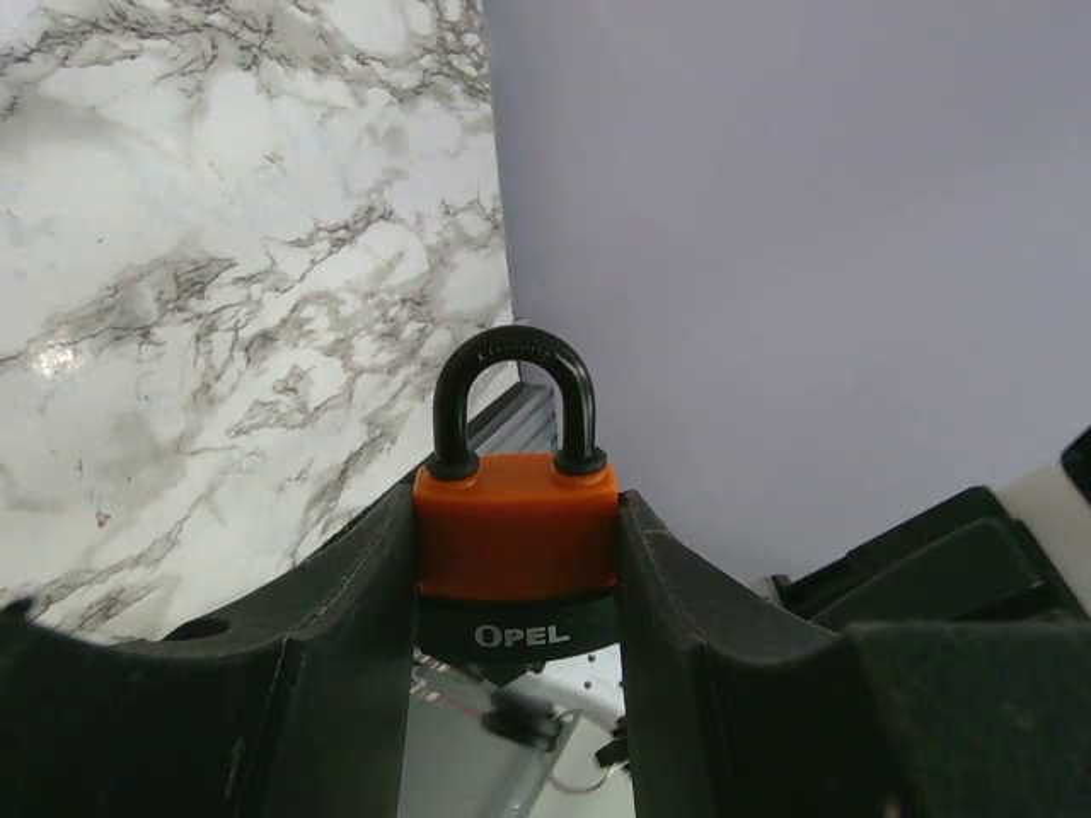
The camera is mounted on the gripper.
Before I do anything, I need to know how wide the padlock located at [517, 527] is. About 40 mm
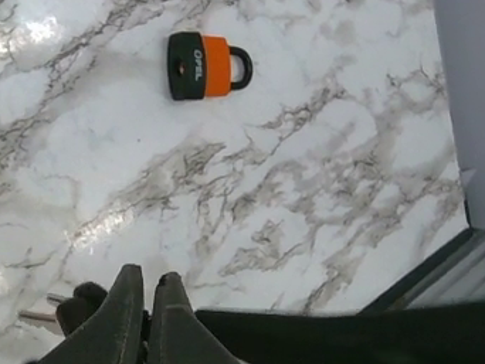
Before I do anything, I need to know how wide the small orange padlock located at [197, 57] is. About 42 mm
